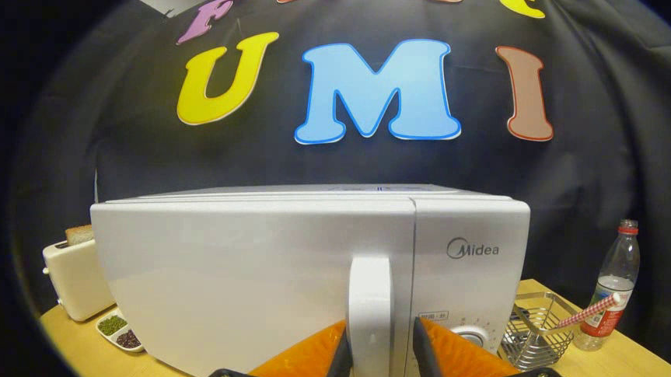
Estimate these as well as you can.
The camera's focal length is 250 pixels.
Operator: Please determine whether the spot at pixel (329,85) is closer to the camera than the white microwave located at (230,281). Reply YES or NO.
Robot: NO
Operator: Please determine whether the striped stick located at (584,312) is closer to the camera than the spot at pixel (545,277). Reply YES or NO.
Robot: YES
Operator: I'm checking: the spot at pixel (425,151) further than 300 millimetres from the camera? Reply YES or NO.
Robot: YES
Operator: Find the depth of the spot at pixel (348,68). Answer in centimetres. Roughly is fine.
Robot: The spot at pixel (348,68) sits about 51 centimetres away.
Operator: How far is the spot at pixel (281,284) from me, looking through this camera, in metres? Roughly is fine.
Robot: Roughly 0.14 metres from the viewpoint.
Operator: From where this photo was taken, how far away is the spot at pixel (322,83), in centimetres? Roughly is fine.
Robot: Its depth is about 52 centimetres.
